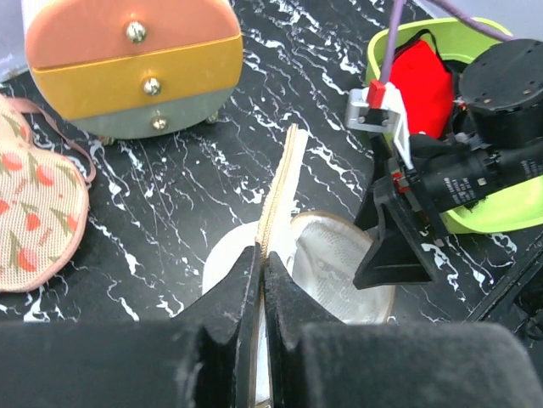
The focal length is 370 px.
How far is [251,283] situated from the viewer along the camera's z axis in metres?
0.099

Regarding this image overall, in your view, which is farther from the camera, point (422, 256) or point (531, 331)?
point (531, 331)

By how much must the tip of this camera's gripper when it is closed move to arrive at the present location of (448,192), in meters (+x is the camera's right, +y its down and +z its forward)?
(0.157, -0.030, 0.168)

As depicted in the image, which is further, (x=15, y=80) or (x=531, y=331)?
(x=15, y=80)

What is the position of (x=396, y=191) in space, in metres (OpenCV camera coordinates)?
(0.101, -0.010, 0.296)

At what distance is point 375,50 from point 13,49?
0.556 m

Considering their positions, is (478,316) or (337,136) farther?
(337,136)

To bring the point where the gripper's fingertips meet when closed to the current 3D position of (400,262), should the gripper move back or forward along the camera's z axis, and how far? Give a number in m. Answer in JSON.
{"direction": "forward", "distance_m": 0.183}

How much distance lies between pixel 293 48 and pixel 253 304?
2.089 feet

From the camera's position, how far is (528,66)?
9.41 inches

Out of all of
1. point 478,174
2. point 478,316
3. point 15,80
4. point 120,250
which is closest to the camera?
point 478,174

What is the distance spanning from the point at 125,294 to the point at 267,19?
0.526m

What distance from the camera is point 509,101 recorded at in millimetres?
237

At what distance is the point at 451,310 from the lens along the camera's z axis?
1.662ft

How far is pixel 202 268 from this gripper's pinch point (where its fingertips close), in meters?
0.351

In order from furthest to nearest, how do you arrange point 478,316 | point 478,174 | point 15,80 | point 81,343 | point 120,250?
point 15,80 → point 478,316 → point 120,250 → point 478,174 → point 81,343

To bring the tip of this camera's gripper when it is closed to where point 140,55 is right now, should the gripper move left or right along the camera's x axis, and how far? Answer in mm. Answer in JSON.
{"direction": "left", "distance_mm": 134}

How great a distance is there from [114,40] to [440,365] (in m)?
0.409

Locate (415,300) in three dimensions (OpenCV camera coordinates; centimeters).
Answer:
(19.8, 13.3, 50.5)

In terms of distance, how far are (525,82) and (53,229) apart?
0.472 m

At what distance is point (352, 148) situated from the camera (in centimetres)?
58.4

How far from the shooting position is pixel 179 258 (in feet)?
1.585

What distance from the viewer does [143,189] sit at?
512 millimetres

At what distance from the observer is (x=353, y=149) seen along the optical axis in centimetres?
58.4

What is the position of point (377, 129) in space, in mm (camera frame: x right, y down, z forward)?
(90, -63, 313)

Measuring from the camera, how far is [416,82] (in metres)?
0.590

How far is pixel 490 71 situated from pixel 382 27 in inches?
19.96
